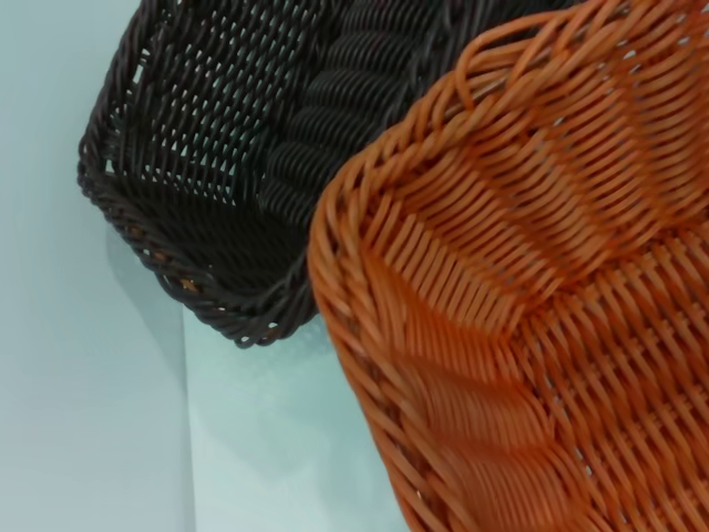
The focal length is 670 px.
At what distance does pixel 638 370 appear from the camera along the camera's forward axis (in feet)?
0.825

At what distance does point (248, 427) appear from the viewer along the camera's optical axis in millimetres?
359

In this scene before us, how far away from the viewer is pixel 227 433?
1.206 feet

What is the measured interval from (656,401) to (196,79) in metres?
0.257

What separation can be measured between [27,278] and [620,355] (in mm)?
280

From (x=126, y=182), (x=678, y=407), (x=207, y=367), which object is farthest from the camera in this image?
(x=207, y=367)

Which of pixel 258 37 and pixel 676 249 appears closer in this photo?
pixel 676 249

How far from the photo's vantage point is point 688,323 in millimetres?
245

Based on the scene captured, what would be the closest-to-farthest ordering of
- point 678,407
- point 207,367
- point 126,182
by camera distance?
point 678,407 < point 126,182 < point 207,367

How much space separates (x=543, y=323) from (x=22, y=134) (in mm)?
286

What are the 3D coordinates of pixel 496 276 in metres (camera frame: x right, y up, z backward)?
(0.055, -0.003, -0.250)

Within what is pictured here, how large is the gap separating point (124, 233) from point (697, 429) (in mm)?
236

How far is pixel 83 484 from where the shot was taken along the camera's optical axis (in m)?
0.334

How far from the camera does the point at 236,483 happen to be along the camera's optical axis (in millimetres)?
357

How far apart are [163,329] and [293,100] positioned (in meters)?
0.153

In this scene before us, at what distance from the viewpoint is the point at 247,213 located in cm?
35.5

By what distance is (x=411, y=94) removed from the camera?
213mm

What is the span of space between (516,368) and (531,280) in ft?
0.114

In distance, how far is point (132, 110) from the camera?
33.6 centimetres

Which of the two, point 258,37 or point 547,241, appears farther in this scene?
point 258,37

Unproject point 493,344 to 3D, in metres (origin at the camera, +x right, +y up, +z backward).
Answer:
(0.056, -0.029, -0.258)

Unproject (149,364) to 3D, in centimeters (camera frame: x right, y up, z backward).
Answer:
(-11.2, -5.4, -38.3)
